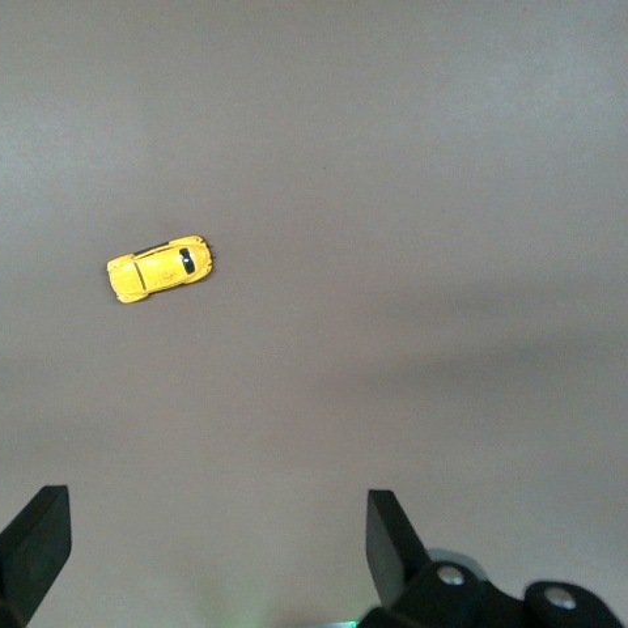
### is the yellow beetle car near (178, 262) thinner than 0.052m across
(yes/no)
yes

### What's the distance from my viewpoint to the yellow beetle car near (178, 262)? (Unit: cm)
49.8cm

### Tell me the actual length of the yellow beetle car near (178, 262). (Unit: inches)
4.1in

